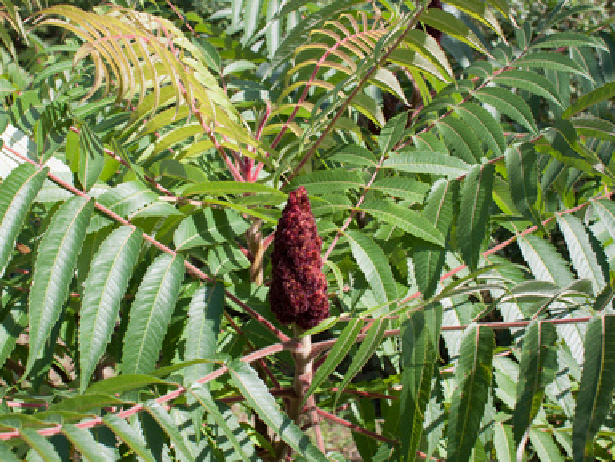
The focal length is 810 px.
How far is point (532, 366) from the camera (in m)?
0.547
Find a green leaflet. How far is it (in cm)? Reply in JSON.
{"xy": [55, 271], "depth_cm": 55.1}
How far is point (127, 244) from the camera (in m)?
0.589
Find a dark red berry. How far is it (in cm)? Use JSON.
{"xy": [298, 267], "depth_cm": 64.6}
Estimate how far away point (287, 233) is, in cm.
64.1
